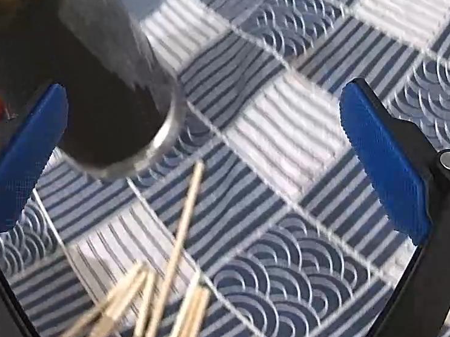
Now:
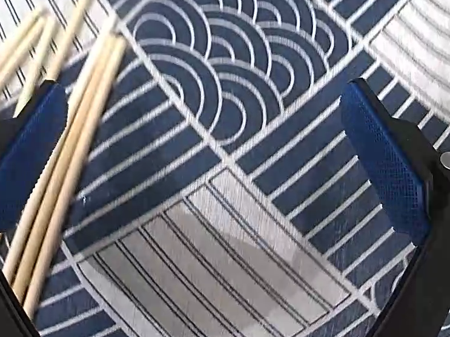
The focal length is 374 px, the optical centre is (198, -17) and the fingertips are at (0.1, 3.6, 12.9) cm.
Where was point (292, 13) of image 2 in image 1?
[327, 260]
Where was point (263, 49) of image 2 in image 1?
[306, 287]
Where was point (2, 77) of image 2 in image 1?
[121, 309]
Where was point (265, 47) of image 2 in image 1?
[307, 285]
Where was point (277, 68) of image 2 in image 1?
[316, 298]
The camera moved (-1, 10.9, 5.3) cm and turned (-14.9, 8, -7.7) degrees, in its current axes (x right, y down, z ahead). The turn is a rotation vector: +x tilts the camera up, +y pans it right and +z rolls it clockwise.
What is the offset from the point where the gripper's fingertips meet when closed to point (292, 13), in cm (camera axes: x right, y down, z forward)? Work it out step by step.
Match in image 1: (327, 260)
Lens distortion: too large to triangulate
Depth by eye ≈ 15.7 cm
Right of the camera = (x − centre x) × depth ÷ focal length = (292 − 198) × 15.7 ÷ 374 = 3.9 cm
Down from the camera = (y − centre y) × depth ÷ focal length = (13 − (-17)) × 15.7 ÷ 374 = 1.3 cm
Offset = (right, down, depth) − fingertips = (3.9, 1.3, 15.7) − (0.1, 3.6, 12.9) = (3.8, -2.3, 2.8) cm
Would closing now pinch that exact spot? no
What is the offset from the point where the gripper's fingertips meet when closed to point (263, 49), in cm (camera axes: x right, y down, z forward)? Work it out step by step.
Match in image 1: (306, 287)
Lens distortion: too large to triangulate
Depth by eye ≈ 15.0 cm
Right of the camera = (x − centre x) × depth ÷ focal length = (263 − 198) × 15.0 ÷ 374 = 2.6 cm
Down from the camera = (y − centre y) × depth ÷ focal length = (49 − (-17)) × 15.0 ÷ 374 = 2.6 cm
Offset = (right, down, depth) − fingertips = (2.6, 2.6, 15.0) − (0.1, 3.6, 12.9) = (2.5, -1.0, 2.1) cm
Would closing now pinch that exact spot? no
